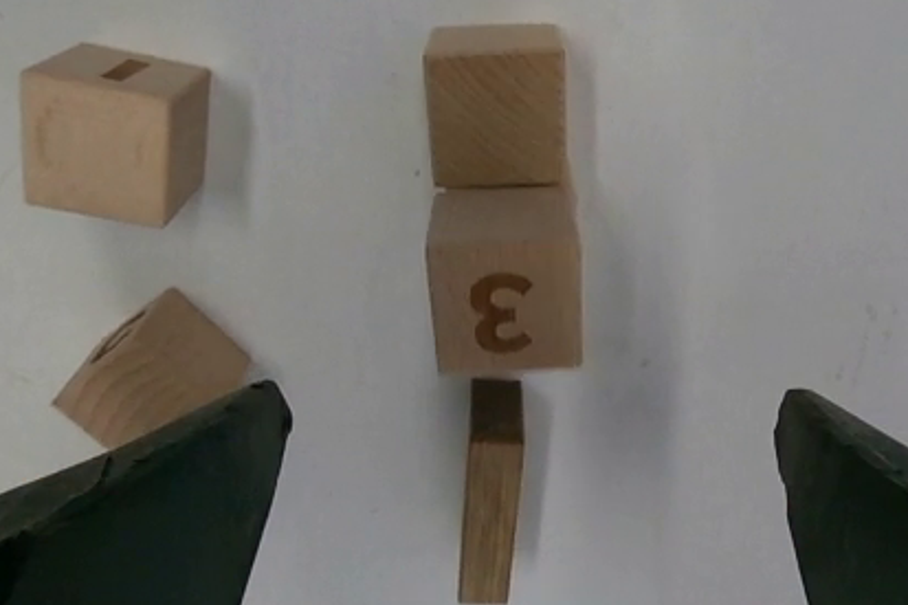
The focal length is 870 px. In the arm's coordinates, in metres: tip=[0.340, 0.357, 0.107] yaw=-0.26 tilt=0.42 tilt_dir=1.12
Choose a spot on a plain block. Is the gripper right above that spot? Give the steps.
Plain block: pixel (168, 361)
Going straight down, the gripper lands at: (522, 329)
Error right in the image ≈ -0.086 m
Error up in the image ≈ -0.024 m
Image right, in the arm's axes = (cos(yaw), sin(yaw)) = (cos(-0.26), sin(-0.26)) = (0.966, -0.257)
Image up, in the arm's axes = (-sin(yaw), cos(yaw)) = (0.257, 0.966)
Move = error right × image right + error up × image up = -0.086 × (0.966, -0.257) + (-0.024) × (0.257, 0.966) = (-0.089, -0.001) m
New position = tip + move = (0.340, 0.357) + (-0.089, -0.001) = (0.251, 0.356) m
Distance to move = √((-0.089)² + (-0.001)²) = 0.089 m
Lined up (within 0.02 m)? 0.089 ≥ 0.02, so no
